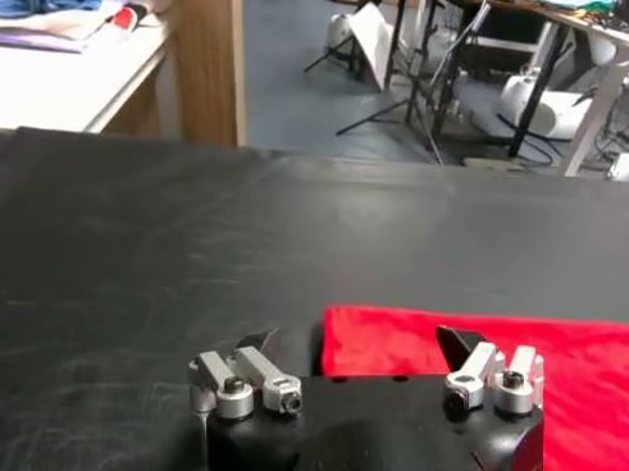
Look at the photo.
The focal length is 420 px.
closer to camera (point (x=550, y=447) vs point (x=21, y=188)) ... Point (x=550, y=447)
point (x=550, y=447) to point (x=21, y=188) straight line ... 15.4 inches
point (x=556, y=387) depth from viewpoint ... 9.2 inches
